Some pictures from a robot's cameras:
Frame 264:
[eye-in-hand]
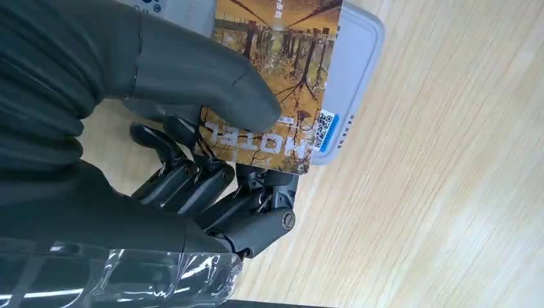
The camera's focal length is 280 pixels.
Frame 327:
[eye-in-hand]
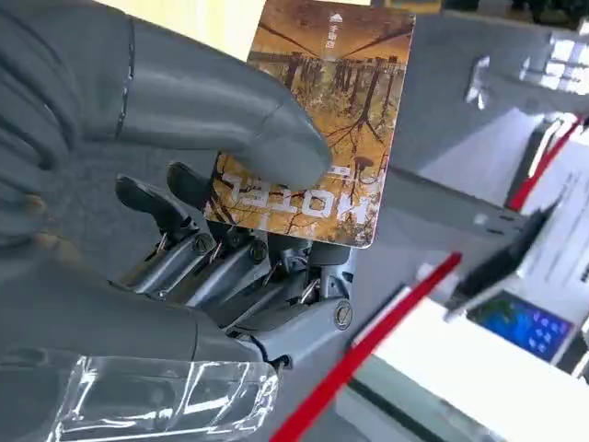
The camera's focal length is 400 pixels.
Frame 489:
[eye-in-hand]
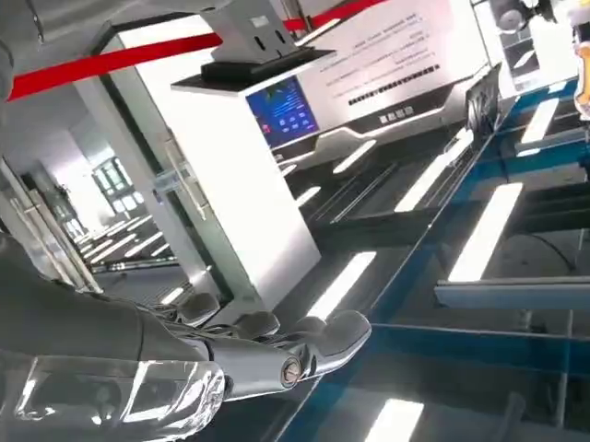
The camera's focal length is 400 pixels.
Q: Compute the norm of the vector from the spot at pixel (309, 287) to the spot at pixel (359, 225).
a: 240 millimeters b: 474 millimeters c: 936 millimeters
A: c
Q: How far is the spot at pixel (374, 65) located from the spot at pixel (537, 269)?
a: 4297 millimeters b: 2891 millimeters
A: a
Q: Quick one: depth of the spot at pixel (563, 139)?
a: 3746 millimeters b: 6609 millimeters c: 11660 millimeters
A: a
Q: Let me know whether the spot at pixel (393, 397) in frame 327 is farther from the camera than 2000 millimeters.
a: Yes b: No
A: a
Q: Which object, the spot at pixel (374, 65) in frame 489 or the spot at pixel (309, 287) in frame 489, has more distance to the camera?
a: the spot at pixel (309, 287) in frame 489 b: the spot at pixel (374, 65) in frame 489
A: b
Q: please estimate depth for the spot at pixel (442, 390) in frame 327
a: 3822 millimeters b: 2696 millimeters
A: b
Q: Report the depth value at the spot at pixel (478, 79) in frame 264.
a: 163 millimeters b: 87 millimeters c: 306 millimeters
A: a
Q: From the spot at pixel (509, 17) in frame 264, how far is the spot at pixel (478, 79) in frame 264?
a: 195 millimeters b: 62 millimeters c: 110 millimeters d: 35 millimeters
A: d
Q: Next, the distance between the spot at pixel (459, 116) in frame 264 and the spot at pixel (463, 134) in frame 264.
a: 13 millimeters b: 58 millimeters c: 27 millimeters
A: a
